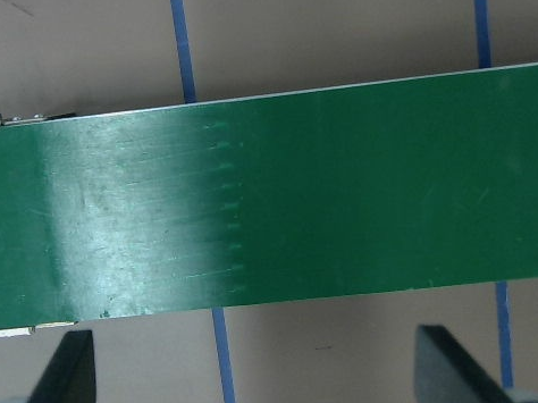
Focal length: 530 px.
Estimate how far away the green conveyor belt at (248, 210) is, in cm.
39.4
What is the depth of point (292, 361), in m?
0.461
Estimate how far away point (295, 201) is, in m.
0.382
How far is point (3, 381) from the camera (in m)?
0.473
